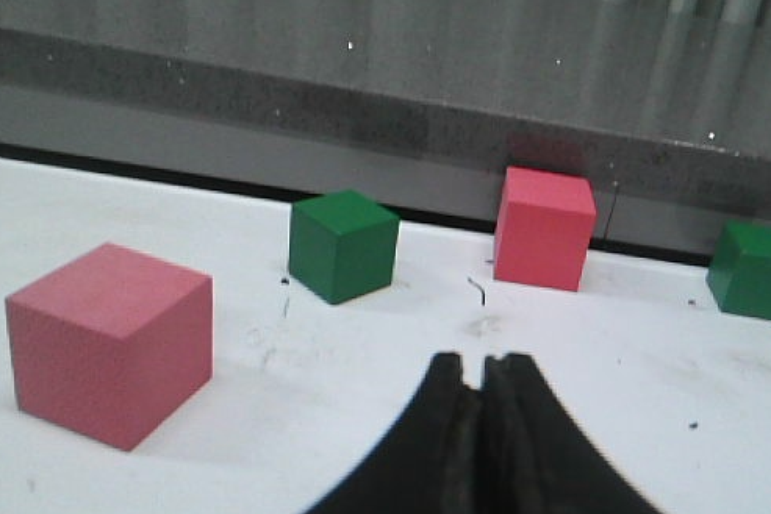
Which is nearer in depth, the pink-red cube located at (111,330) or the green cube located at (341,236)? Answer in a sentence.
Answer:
The pink-red cube is closest.
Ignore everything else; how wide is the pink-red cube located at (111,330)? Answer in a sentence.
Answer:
I'd put it at 3.7 inches.
